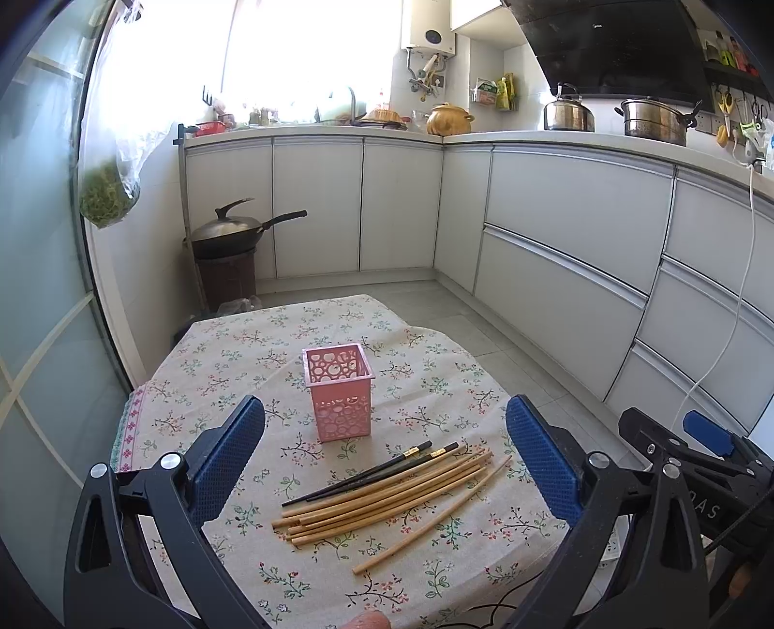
How far is the bamboo chopstick at pixel (377, 516) from where the picture was taken in millimetres? Digits only. Answer: 262
What's the minimum gripper opening that fits around the pink basket at pixel (342, 409) in millimetres? Digits only. Answer: 67
Measure the pink basket at pixel (342, 409) to the bamboo chopstick at pixel (377, 516), straight line. Give it in millimetres. Digits only. Answer: 133
